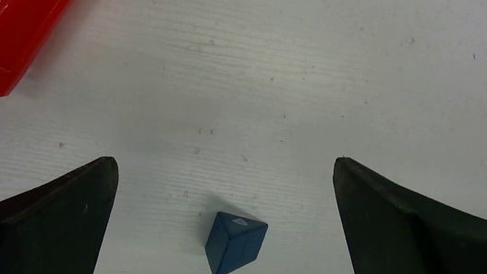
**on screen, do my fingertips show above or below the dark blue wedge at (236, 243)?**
above

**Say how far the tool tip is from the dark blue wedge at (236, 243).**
9.2 centimetres

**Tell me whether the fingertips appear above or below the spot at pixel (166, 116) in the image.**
below

